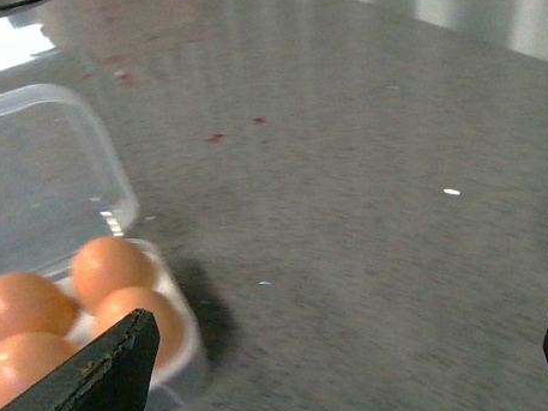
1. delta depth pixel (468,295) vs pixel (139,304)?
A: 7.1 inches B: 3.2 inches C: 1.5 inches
C
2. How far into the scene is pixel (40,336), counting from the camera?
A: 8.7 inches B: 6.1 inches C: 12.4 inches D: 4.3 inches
A
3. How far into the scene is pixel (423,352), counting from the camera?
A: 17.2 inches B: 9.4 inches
B
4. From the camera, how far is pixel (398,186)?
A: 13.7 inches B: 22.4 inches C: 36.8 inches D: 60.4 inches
A
